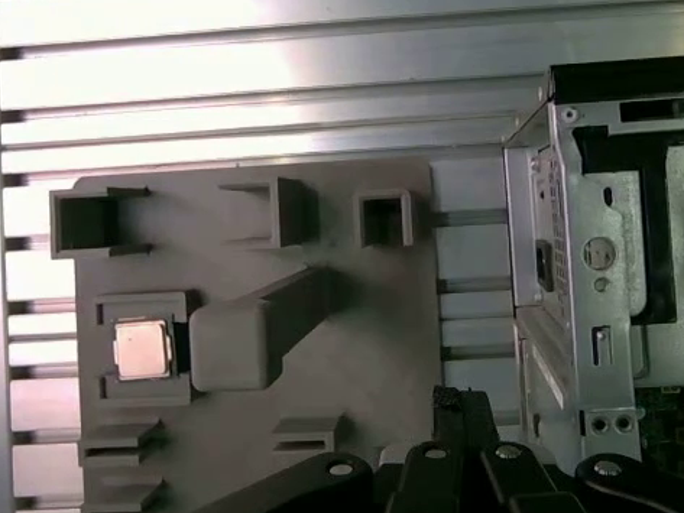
- Would the cpu located at (142, 348) go between two walls 0.9 inches apart?
[A] No [B] Yes
- [A] No
- What is the distance between the camera and the cpu located at (142, 348)?
[A] 55.6 inches [B] 115.6 inches [C] 26.8 inches [D] 12.9 inches
- [D] 12.9 inches
